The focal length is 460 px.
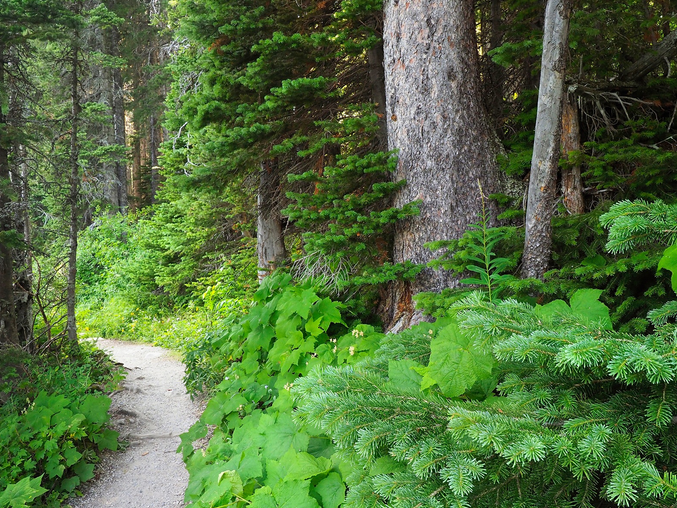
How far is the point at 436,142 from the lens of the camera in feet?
14.1

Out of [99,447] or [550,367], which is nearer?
[550,367]

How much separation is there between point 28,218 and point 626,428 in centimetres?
770

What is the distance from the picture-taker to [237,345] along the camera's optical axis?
591 cm

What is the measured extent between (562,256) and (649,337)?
6.95 ft

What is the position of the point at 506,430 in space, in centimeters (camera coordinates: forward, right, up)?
(126, 45, -48)

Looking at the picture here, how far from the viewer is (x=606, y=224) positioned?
1.70 m

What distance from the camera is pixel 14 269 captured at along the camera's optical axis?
6.37 metres

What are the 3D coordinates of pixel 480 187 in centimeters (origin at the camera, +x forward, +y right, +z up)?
(419, 124, 57)

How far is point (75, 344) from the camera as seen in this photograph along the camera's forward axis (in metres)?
7.60

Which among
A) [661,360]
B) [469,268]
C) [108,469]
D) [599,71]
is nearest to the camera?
[661,360]

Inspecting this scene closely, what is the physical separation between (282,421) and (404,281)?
199cm

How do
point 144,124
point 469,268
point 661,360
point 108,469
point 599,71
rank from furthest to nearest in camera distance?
point 144,124, point 108,469, point 599,71, point 469,268, point 661,360

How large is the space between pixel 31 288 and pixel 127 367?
8.10 feet

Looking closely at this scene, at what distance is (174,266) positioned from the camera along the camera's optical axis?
11703mm

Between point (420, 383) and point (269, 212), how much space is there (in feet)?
16.1

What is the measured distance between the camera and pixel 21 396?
17.2ft

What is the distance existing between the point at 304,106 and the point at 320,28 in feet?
3.84

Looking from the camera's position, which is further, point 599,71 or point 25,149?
point 25,149

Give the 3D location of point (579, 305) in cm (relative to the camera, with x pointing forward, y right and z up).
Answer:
(223, 112, -25)

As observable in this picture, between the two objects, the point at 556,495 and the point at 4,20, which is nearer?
the point at 556,495

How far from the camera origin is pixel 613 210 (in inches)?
62.4

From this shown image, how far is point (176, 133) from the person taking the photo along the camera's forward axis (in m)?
6.83
